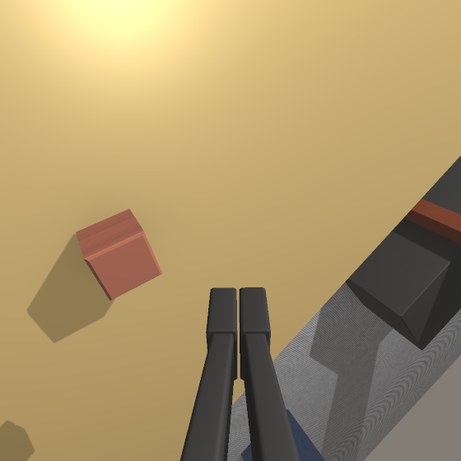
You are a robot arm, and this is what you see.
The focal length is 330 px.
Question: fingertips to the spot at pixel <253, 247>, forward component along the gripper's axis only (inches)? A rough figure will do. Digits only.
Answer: 4

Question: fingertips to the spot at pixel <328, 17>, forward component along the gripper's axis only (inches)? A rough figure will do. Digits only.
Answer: 5

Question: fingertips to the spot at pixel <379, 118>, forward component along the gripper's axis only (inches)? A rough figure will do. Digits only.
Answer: 6

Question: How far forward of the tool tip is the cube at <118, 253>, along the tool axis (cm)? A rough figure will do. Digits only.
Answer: 4

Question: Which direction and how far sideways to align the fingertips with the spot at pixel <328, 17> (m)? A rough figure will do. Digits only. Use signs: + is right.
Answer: +0.05

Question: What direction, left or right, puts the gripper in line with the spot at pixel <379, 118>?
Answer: right

